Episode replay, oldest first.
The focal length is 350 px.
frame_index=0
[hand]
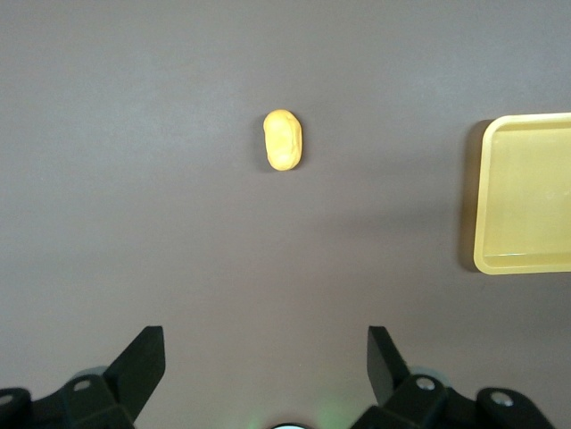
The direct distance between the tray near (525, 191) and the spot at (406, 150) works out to 21.6 cm.
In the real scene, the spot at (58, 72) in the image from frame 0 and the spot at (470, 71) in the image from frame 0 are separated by 65.6 cm, point to point.
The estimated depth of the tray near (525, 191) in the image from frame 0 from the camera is 57.5 cm.
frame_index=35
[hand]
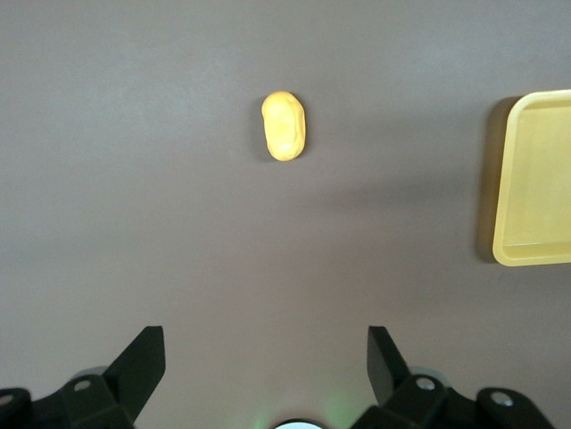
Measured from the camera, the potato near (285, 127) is 45.3 cm away.
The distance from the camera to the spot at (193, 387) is 64.6 cm.
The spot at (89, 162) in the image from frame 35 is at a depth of 52.3 cm.
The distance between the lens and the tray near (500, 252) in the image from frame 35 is 53.9 cm.
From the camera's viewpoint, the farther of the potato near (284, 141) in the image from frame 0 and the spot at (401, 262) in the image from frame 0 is the spot at (401, 262) in the image from frame 0.
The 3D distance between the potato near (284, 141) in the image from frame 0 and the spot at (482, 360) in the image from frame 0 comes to 54.8 cm.
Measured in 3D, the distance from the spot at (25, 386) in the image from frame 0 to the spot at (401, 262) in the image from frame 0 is 76.9 cm.
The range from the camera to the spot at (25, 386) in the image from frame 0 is 68.4 cm.
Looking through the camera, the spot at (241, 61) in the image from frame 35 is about 48.0 cm away.
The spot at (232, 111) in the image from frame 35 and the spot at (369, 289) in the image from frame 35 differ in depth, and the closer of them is the spot at (232, 111) in the image from frame 35.
